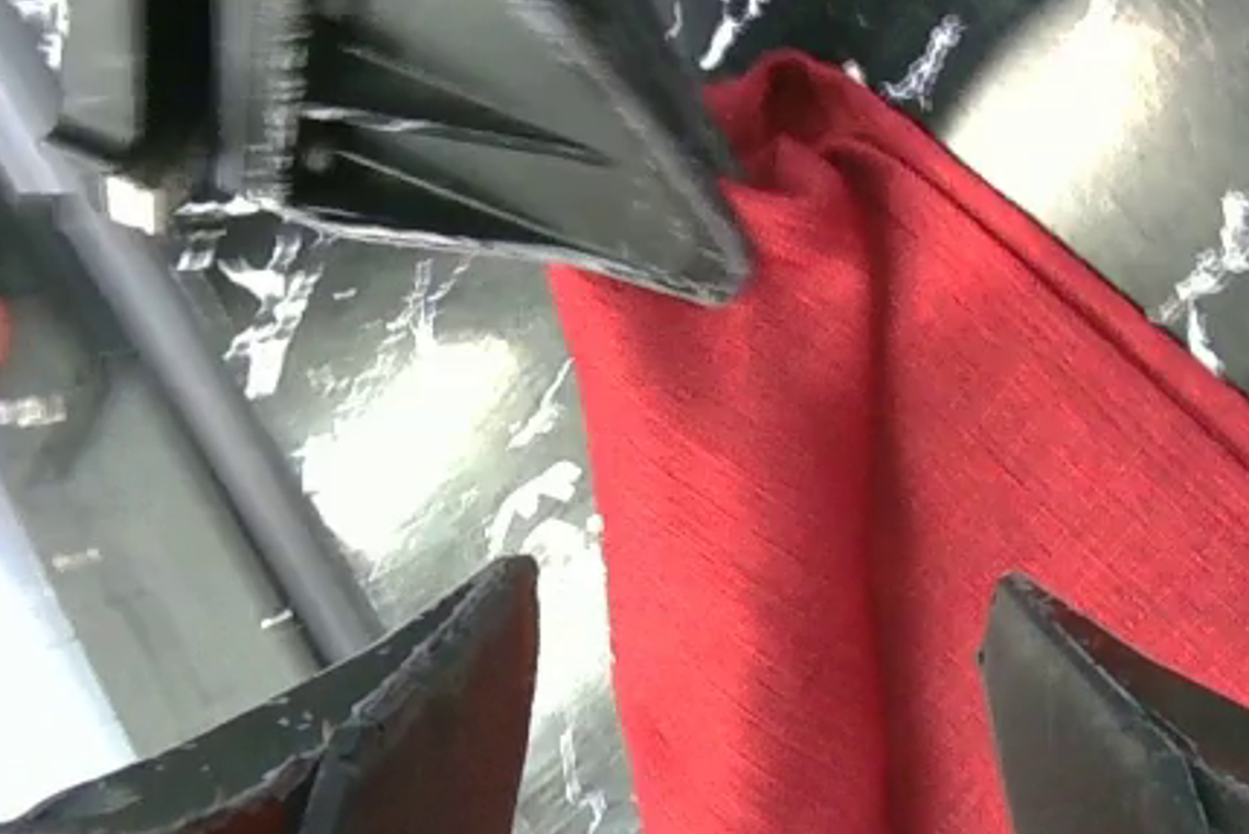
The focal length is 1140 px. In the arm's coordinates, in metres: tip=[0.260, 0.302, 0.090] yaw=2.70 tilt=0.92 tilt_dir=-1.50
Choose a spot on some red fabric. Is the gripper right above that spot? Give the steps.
Red fabric: at (928, 411)
Spot straight below the gripper: (981, 508)
Error right in the picture ~ -0.011 m
Error up in the picture ~ 0.018 m
Picture right, in the arm's axes = (cos(yaw), sin(yaw)) = (cos(2.70), sin(2.70)) = (-0.904, 0.427)
Picture up, in the arm's axes = (-sin(yaw), cos(yaw)) = (-0.427, -0.904)
Move = error right * picture right + error up * picture up = -0.011 * (-0.904, 0.427) + 0.018 * (-0.427, -0.904) = (0.002, -0.021) m
Goal = tip + move = (0.260, 0.302) + (0.002, -0.021) = (0.262, 0.281) m
Length of the move = sqrt(0.002**2 + (-0.021)**2) = 0.021 m
Lined up (within 0.02 m)? 0.021 >= 0.02, so no
